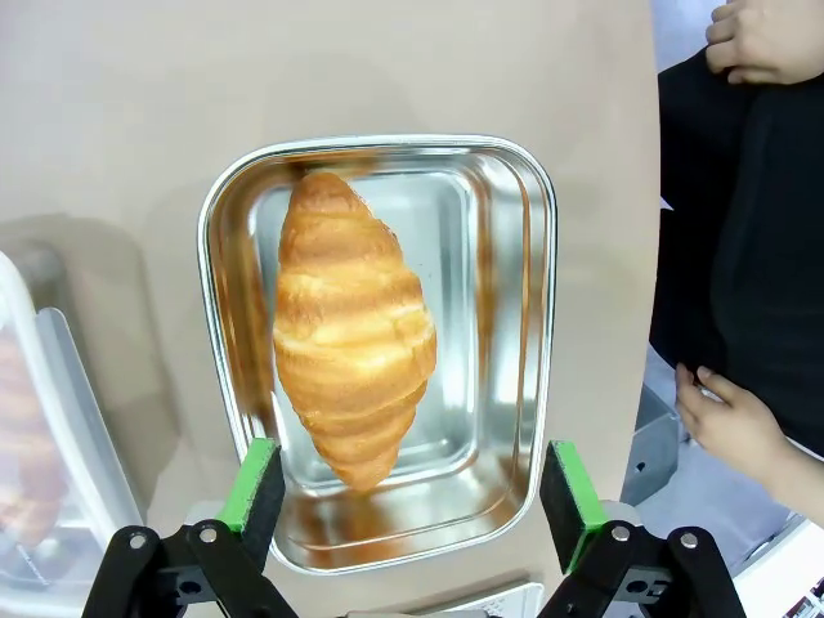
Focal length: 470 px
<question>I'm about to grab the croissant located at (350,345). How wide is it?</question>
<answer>6 cm.</answer>
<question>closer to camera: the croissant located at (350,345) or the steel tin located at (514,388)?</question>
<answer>The croissant.</answer>
